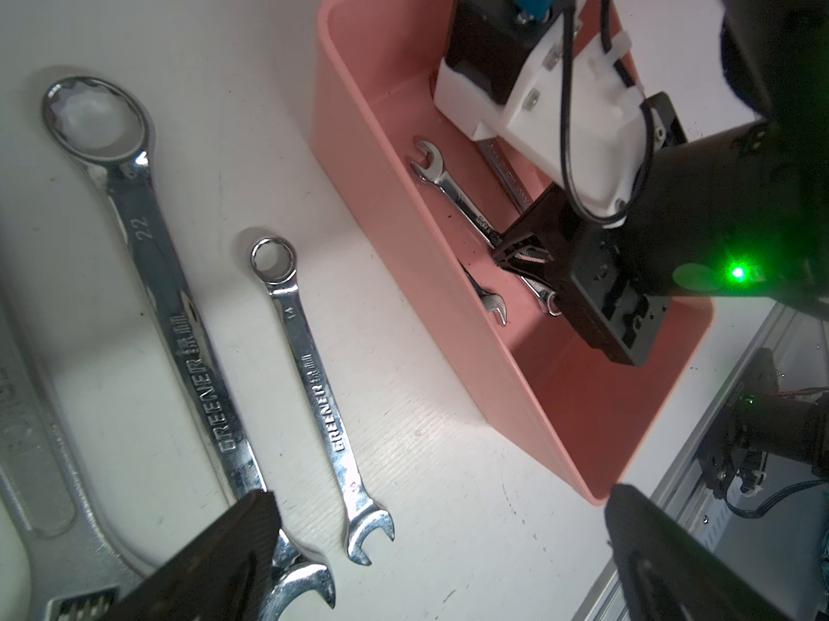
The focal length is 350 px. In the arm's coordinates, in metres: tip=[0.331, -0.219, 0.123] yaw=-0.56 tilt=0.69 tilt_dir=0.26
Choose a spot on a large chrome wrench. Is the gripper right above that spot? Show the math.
Large chrome wrench: pixel (117, 164)
Where the gripper would land: (346, 407)
Gap right in the picture ≈ -0.095 m
Gap up in the picture ≈ 0.106 m
Picture right, in the arm's axes = (cos(yaw), sin(yaw)) = (cos(-0.56), sin(-0.56)) = (0.847, -0.531)
Picture up, in the arm's axes = (-sin(yaw), cos(yaw)) = (0.531, 0.847)
Move = gap right * picture right + gap up * picture up = -0.095 * (0.847, -0.531) + 0.106 * (0.531, 0.847) = (-0.024, 0.140) m
Target = tip + move = (0.331, -0.219) + (-0.024, 0.140) = (0.307, -0.079) m
Distance to move = sqrt((-0.024)^2 + 0.140^2) = 0.142 m
Lined up (within 0.02 m)? 0.142 >= 0.02, so no
